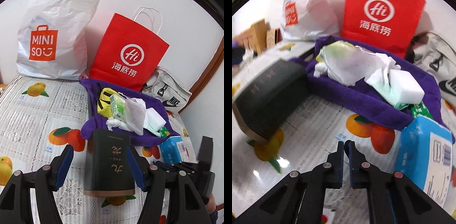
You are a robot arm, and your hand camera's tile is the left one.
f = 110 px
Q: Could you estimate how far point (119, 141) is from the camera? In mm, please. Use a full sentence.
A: The estimated depth of point (119, 141) from the camera is 191 mm.
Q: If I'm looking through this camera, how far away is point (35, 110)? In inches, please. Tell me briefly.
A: The depth of point (35, 110) is 8 in.
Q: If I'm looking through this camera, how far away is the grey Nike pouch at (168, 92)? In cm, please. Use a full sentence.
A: In this image, the depth of the grey Nike pouch at (168, 92) is roughly 46 cm.
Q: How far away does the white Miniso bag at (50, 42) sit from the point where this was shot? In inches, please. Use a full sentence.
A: The estimated depth of the white Miniso bag at (50, 42) from the camera is 7 in.
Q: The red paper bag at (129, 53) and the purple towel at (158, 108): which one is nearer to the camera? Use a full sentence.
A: Comparing how far the red paper bag at (129, 53) and the purple towel at (158, 108) are from the camera, the nearer is the red paper bag.
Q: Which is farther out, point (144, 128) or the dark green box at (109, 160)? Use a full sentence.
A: Ranking point (144, 128) and the dark green box at (109, 160) by depth, the farther comes out as point (144, 128).
